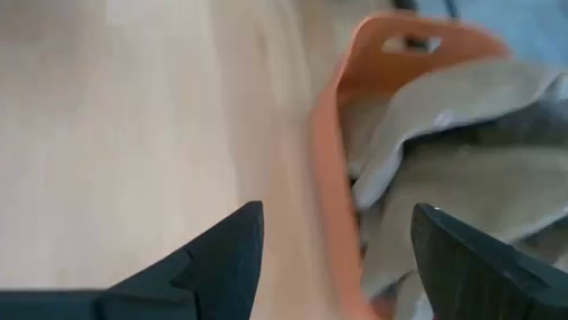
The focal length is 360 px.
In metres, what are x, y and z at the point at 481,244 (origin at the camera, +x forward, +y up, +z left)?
(0.074, -0.018, -0.042)

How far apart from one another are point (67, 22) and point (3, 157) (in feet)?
0.407

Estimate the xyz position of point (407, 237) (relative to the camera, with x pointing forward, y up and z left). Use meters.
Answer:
(0.214, -0.047, -0.075)

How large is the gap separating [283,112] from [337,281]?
170mm

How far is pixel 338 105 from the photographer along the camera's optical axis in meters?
0.380

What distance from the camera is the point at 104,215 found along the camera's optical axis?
0.283 m

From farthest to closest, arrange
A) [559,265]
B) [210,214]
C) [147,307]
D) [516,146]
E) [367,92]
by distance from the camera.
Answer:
[367,92]
[210,214]
[516,146]
[559,265]
[147,307]

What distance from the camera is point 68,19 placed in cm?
31.9

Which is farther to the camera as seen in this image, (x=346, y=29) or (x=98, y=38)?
(x=346, y=29)

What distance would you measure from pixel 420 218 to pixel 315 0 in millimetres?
387

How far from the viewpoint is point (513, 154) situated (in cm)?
21.4

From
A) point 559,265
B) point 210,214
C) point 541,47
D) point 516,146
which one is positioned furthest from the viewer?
point 541,47

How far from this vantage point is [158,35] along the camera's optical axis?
1.130ft

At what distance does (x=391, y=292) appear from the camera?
0.759ft

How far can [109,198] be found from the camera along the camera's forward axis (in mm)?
288

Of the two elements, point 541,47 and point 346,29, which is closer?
point 346,29

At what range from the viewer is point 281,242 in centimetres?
32.4

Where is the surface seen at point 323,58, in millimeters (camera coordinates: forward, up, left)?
(404, 112, -45)

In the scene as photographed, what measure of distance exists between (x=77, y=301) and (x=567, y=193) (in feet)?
0.752

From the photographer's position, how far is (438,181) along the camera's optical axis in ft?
0.746

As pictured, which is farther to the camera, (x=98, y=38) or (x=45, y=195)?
(x=98, y=38)

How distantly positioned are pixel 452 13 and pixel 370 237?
2067mm

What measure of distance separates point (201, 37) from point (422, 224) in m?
0.320
